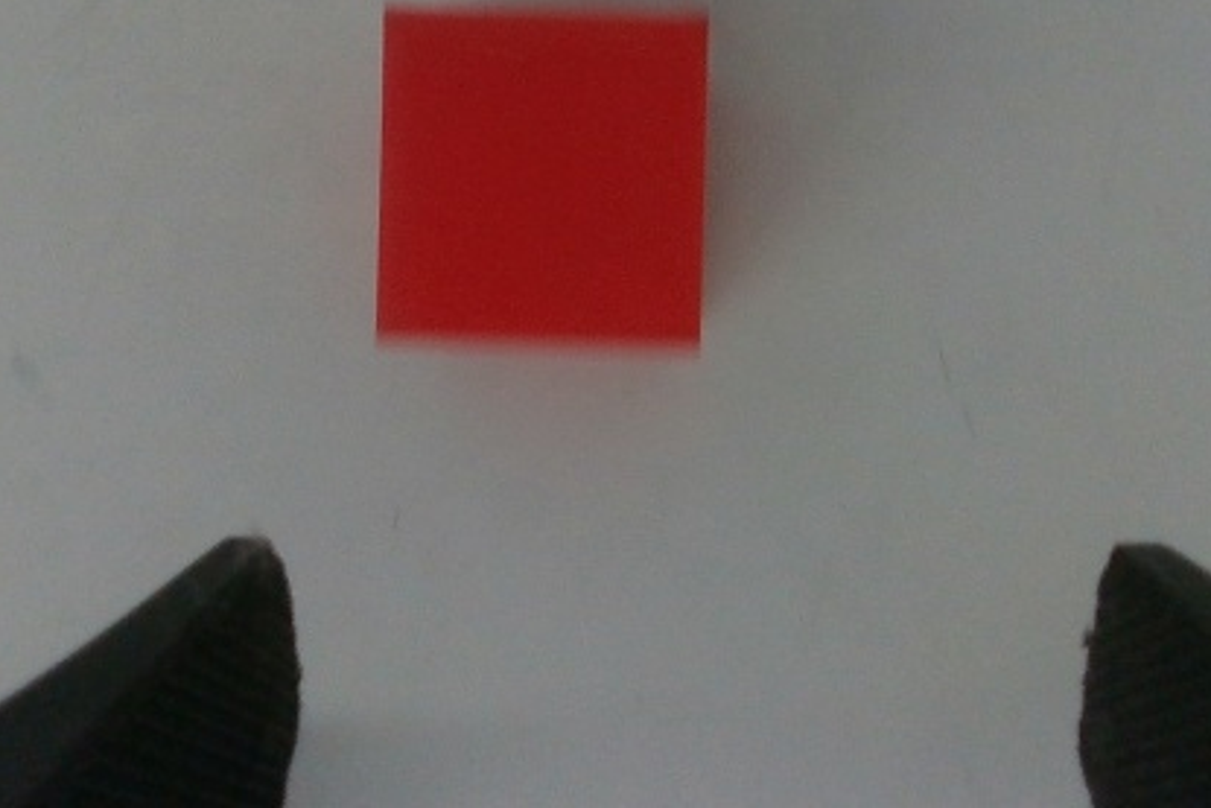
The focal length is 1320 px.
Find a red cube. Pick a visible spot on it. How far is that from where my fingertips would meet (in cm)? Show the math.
Where the fingertips would meet: pixel (683, 645), depth ≈ 11.9 cm
Red cube: pixel (541, 103), depth ≈ 20.2 cm
Ahead = object depth − fingertip depth = 20.2 − 11.9 = 8.3 cm
Right of the fingertips ≈ -1.7 cm
Down from the fingertips ≈ -6.1 cm
Distance = √(ahead² + right² + down²) = √(8.3² + (-1.7)² + (-6.1)²) = 10.4 cm
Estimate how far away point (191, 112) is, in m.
0.254
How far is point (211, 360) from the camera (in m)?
0.253
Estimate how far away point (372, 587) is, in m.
0.252
